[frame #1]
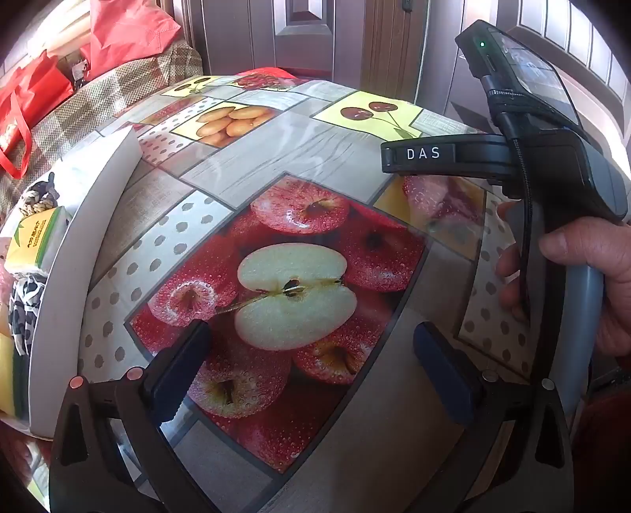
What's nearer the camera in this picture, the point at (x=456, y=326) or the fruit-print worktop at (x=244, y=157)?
It looks like the point at (x=456, y=326) is nearer.

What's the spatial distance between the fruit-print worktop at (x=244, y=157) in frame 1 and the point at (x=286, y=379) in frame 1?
Around 18.5 cm, point to point.

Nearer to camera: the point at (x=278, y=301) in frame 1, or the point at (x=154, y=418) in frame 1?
Pretty sure it's the point at (x=154, y=418) in frame 1.

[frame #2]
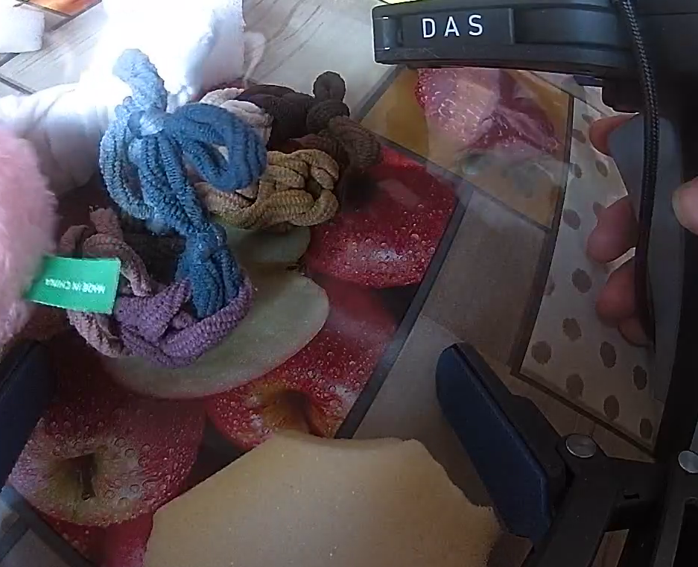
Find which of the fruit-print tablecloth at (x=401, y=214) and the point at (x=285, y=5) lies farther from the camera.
The point at (x=285, y=5) is the more distant one.

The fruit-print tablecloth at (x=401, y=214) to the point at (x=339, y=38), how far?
Approximately 10.1 cm.

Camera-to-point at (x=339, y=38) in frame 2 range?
Around 18.9 cm.

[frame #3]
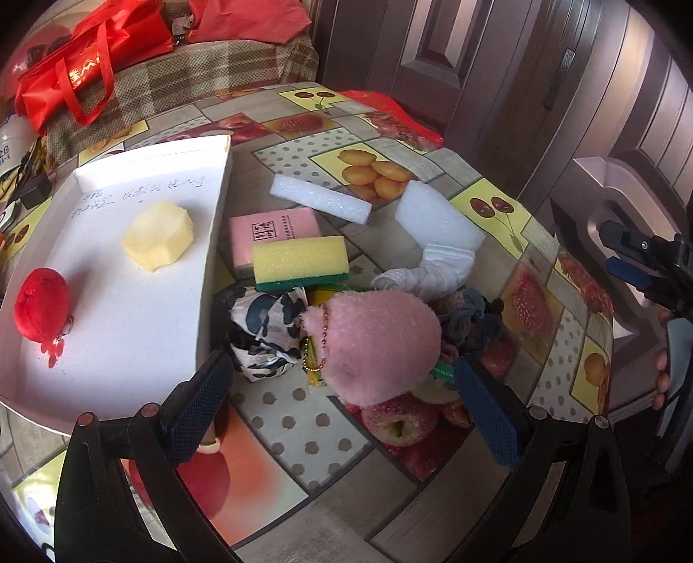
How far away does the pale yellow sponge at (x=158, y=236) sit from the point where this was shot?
Around 17.8 cm.

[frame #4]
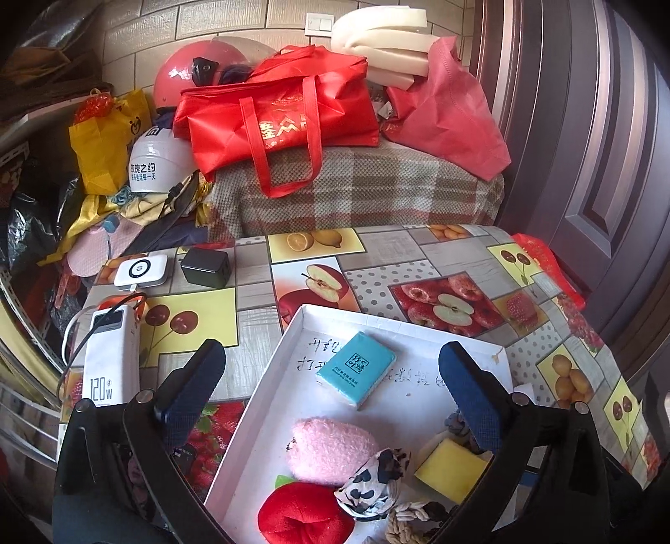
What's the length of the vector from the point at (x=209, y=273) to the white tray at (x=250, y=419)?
I'd say 20.6 cm.

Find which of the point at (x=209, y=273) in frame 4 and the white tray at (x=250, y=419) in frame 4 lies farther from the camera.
That would be the point at (x=209, y=273) in frame 4.

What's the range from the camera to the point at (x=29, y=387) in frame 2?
Estimated at 8.4 cm.

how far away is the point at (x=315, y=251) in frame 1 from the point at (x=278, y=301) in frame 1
I'd say 3.7 cm.

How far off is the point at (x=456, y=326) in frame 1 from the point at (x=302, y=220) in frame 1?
Roughly 11.3 cm in a straight line.

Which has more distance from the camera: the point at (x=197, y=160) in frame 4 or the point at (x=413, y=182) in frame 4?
The point at (x=413, y=182) in frame 4 is more distant.

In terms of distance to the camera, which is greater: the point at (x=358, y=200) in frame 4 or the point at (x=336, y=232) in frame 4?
I'd go with the point at (x=358, y=200) in frame 4.

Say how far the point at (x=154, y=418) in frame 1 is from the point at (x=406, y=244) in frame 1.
15.4 cm or so.

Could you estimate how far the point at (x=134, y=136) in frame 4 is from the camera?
Looks like 44.0 cm.

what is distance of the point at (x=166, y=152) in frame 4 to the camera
About 45.3 cm from the camera.

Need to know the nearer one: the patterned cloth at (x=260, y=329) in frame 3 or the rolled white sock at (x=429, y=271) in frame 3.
Closer: the patterned cloth

